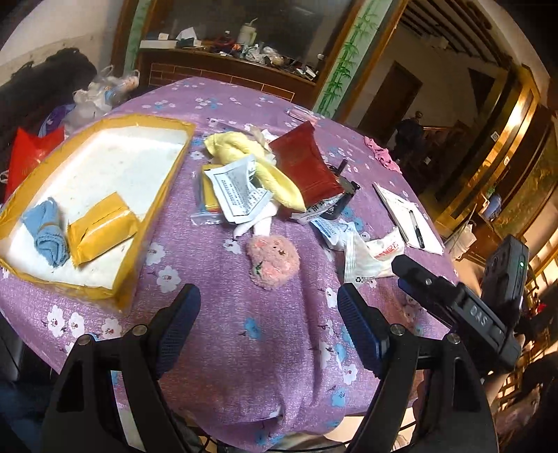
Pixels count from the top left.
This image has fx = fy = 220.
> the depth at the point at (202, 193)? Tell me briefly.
Close to 26.2 cm.
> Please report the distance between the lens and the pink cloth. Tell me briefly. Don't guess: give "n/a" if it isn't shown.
Estimated at 71.7 cm.
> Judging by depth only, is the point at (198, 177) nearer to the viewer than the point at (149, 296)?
nope
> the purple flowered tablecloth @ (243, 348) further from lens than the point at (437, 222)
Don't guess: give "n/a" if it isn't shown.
nope
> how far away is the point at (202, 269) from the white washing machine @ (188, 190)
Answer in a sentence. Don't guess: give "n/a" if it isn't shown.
n/a
